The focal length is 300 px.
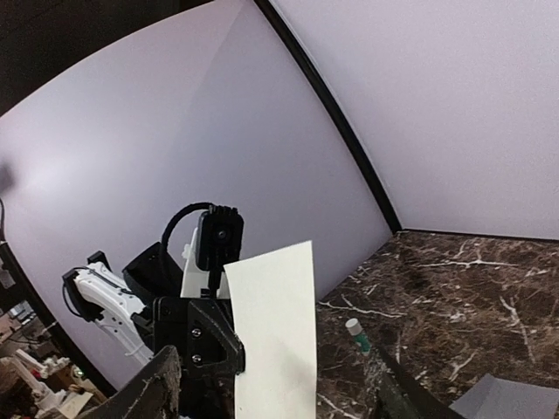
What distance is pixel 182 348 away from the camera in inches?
8.96

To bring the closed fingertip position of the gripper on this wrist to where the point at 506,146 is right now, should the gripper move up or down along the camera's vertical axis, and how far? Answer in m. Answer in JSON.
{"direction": "up", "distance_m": 0.181}

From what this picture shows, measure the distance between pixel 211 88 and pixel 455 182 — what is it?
0.683m

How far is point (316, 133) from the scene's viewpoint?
872mm

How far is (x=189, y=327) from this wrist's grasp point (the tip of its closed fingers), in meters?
0.141

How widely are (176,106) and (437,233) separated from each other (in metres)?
0.795

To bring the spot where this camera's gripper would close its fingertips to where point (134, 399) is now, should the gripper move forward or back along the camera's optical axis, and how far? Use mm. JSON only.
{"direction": "back", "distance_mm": 33}

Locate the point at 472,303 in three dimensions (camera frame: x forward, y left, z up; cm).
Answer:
(45.8, -38.0, -17.6)

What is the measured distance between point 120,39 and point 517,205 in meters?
1.084

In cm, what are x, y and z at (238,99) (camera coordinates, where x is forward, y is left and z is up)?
(79.2, 9.3, 30.9)

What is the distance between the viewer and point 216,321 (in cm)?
19.6

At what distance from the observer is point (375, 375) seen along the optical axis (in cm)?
8.2

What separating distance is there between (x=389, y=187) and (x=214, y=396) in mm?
757

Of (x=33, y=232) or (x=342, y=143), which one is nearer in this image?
(x=33, y=232)

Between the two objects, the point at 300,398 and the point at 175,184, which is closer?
the point at 300,398

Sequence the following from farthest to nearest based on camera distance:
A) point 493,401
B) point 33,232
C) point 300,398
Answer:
point 33,232
point 493,401
point 300,398

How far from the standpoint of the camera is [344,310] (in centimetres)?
69.9

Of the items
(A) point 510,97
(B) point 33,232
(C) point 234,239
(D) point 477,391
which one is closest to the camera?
(C) point 234,239

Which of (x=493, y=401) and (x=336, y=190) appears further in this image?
(x=336, y=190)

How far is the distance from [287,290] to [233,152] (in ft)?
2.269

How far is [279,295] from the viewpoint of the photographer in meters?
0.136

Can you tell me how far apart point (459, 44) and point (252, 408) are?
637 millimetres

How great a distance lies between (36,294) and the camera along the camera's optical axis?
23.59 inches

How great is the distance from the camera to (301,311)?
12.0 cm

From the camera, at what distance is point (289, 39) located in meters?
0.827

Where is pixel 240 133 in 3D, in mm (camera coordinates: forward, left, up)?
(794, 84, 207)

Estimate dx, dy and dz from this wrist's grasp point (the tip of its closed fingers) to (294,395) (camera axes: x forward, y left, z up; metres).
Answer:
(0.021, -0.010, -0.030)
